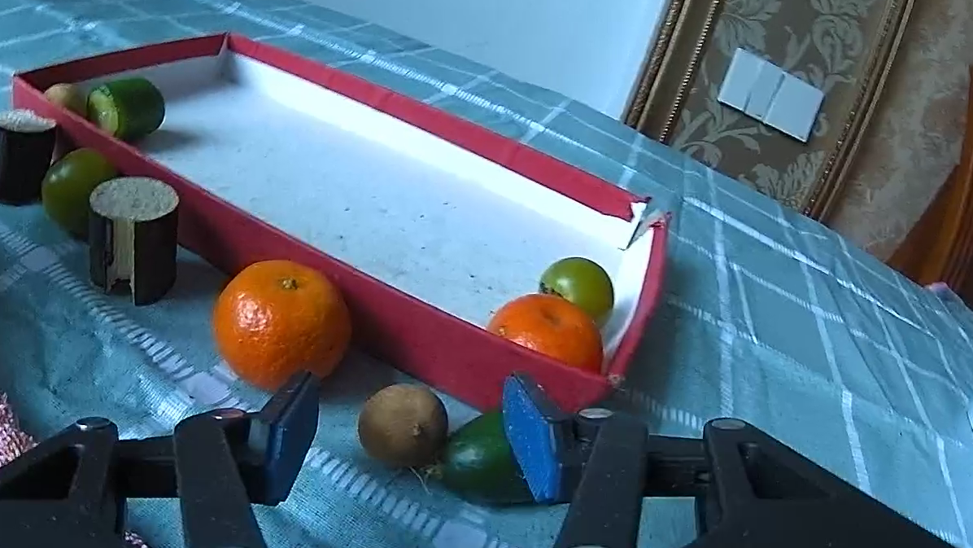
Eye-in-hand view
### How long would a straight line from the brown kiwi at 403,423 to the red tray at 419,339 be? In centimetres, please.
4.1

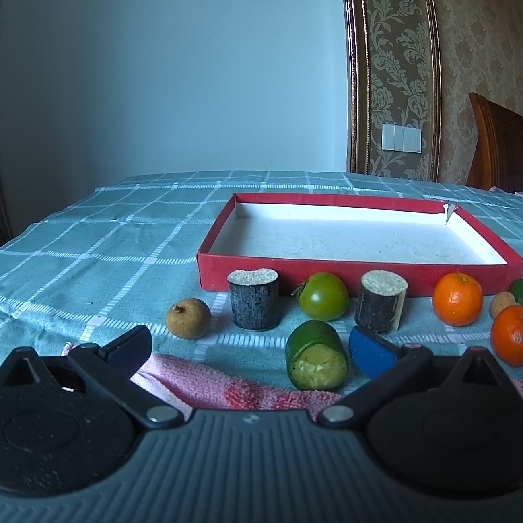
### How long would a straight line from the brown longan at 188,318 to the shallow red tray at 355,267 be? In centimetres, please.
12.4

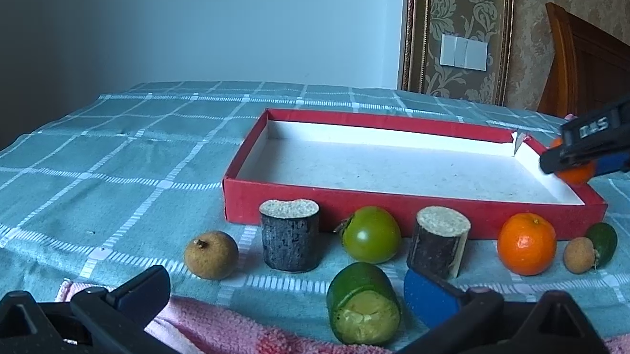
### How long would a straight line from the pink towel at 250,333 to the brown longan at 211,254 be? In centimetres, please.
5.9

